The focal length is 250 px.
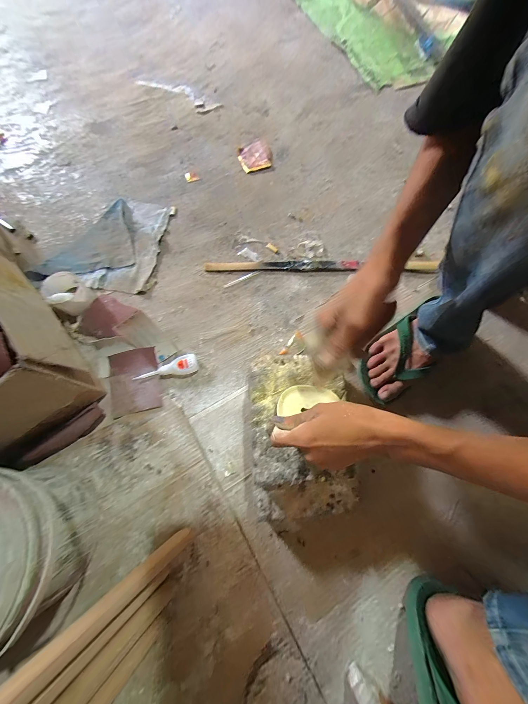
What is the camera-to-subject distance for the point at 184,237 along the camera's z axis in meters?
0.550

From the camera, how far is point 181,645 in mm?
320

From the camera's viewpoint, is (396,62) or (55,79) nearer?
(55,79)

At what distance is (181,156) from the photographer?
2.075ft

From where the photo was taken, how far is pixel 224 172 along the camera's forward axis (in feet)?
2.011

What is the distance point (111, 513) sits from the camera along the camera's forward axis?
0.364 m

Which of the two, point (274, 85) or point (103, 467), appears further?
point (274, 85)

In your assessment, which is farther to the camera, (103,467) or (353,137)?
(353,137)

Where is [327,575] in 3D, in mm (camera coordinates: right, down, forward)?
(90, 318, 351)

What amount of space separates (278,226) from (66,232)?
47.3 cm

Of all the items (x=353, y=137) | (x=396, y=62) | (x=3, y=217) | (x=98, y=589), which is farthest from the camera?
(x=396, y=62)

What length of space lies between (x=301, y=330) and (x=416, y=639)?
0.444 m

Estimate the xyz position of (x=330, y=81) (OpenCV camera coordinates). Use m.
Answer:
(0.207, -0.844, 0.771)

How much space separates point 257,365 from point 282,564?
0.954 feet

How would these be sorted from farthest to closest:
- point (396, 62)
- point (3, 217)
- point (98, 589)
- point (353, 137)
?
point (396, 62) → point (353, 137) → point (3, 217) → point (98, 589)

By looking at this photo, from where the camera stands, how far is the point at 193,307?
493 millimetres

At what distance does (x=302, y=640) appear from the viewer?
0.329 meters

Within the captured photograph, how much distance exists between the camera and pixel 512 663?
0.245 meters

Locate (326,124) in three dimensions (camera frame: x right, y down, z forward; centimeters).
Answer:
(17.5, -63.9, 69.4)

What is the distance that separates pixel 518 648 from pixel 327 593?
199 millimetres

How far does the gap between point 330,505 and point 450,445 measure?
0.628ft

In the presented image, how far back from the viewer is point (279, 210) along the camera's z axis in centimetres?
58.3

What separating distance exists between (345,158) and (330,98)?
25.8 centimetres
